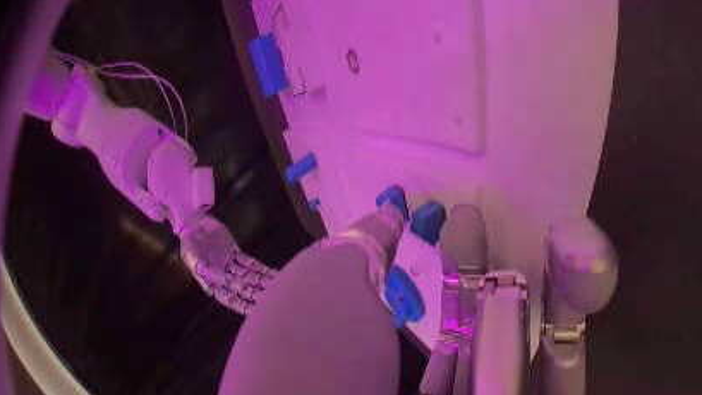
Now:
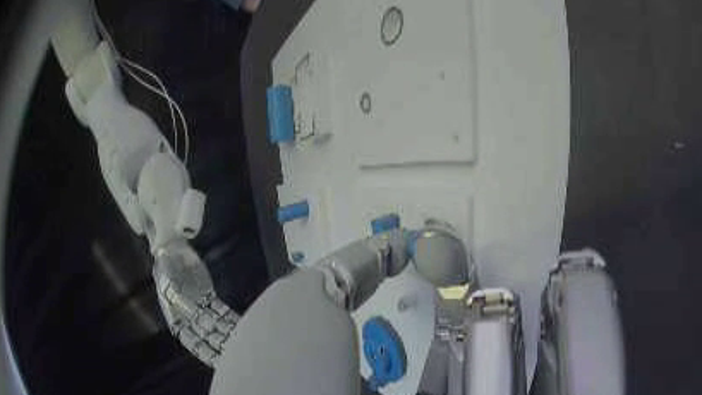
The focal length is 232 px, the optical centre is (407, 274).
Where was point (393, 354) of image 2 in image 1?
[412, 302]
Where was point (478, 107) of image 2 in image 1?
[485, 83]
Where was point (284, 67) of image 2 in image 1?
[263, 12]
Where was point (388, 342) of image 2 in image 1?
[405, 292]
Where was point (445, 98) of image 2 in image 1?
[443, 68]
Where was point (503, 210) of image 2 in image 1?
[514, 208]
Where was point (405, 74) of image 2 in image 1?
[392, 31]
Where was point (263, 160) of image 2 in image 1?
[265, 102]
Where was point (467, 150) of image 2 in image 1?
[472, 137]
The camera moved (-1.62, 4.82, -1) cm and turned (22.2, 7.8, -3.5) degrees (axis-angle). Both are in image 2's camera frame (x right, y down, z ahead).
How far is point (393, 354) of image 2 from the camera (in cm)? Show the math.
Match in image 1: (412, 302)
Lens distortion: too large to triangulate
Depth ≈ 21.4 cm
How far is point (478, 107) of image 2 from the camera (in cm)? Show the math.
Match in image 1: (485, 83)
Lens distortion: too large to triangulate
Depth ≈ 11.3 cm
